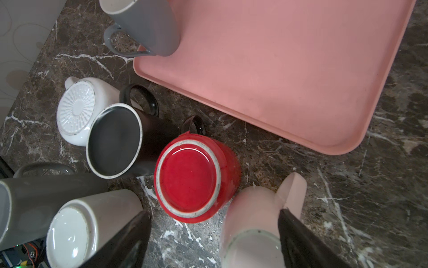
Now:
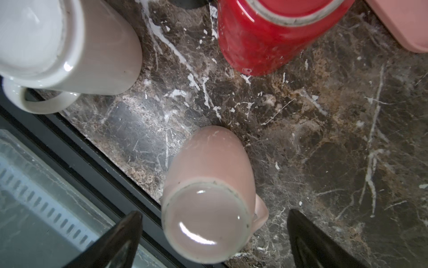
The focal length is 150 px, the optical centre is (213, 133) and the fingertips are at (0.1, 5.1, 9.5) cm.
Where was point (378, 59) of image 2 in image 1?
[311, 165]
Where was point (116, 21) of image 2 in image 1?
[122, 199]
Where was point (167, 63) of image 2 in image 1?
[159, 212]
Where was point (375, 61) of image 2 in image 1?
[310, 167]
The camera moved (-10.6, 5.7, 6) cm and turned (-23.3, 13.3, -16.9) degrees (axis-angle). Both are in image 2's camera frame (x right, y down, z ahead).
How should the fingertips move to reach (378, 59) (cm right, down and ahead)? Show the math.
Match in image 1: (311, 165)
Lens distortion: small
Corrected for the turn = (311, 165) rotated by (23.3, -13.3, 16.9) degrees = (262, 123)
Parallax in x = 262 − 378 = -116 px
Pixels from centre = 262 − 213 = 49 px
Depth = (focal length × move right − pixels from centre × move ahead) / parallax = (150 × (-10.6) − 49 × 6) / (-116) = (-1590 − 294) / (-116) = -1884 / (-116) = 16.2 cm
Right of the camera ≈ 17.9 cm
Down from the camera ≈ -7.4 cm
Offset = (right, down, depth) − fingertips = (17.9, -7.4, 16.2) − (0.1, 5.1, 9.5) = (17.8, -12.5, 6.7) cm
Is that point where the fingertips would close? no
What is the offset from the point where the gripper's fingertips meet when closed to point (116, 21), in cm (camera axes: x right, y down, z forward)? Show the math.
Match in image 1: (122, 199)
Lens distortion: small, but non-square pixels can throw off triangulation
Depth ≈ 13.5 cm
Right of the camera ≈ -8.8 cm
Down from the camera ≈ -9.4 cm
Offset = (right, down, depth) − fingertips = (-8.8, -9.4, 13.5) − (0.1, 5.1, 9.5) = (-8.9, -14.5, 4.0) cm
Is that point where the fingertips would close? no
